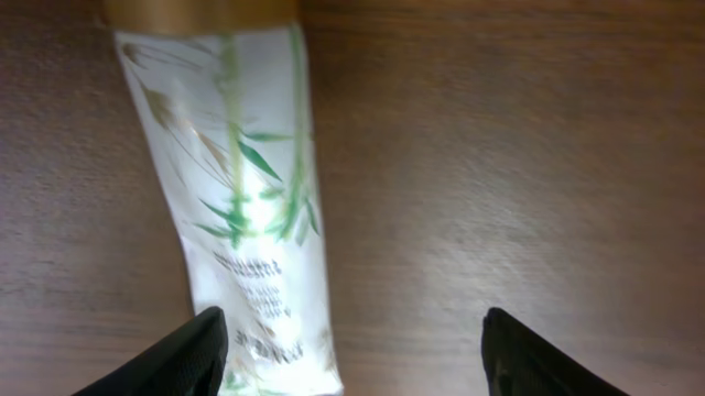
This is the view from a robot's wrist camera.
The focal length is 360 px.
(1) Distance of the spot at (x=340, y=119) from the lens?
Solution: 13.9 cm
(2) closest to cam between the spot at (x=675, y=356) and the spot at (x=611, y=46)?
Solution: the spot at (x=611, y=46)
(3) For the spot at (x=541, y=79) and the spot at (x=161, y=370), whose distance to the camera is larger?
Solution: the spot at (x=541, y=79)
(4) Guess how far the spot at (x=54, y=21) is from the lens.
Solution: 12.1 cm
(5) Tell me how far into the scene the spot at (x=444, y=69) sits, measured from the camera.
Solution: 13.2 cm
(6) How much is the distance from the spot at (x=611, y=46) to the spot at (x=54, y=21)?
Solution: 19.8 cm
